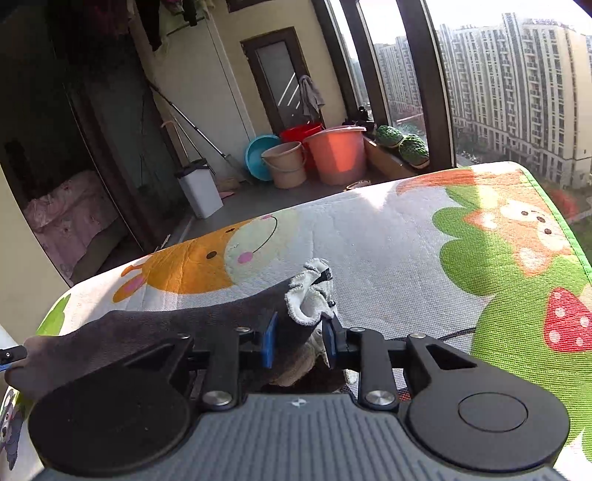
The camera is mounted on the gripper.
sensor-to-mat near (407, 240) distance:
0.8 ft
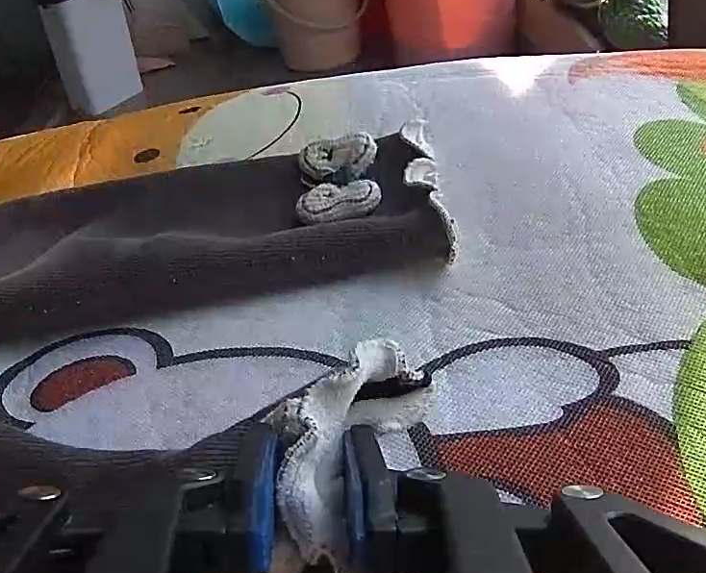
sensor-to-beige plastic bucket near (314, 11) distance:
5.7 ft
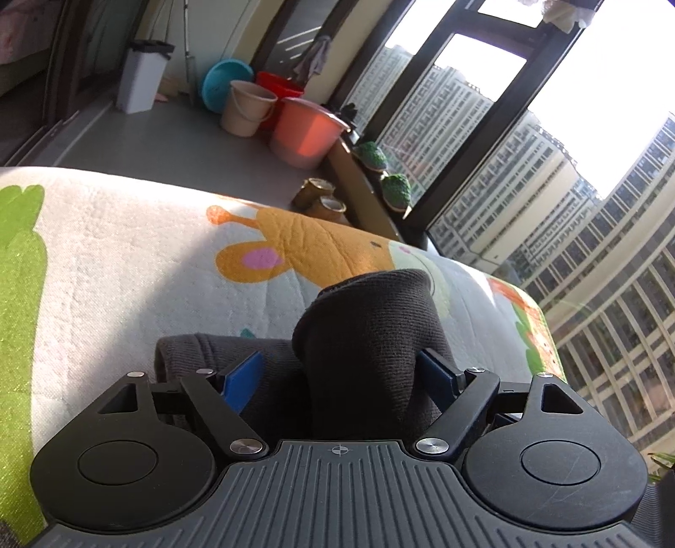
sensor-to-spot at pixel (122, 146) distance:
3.3 ft
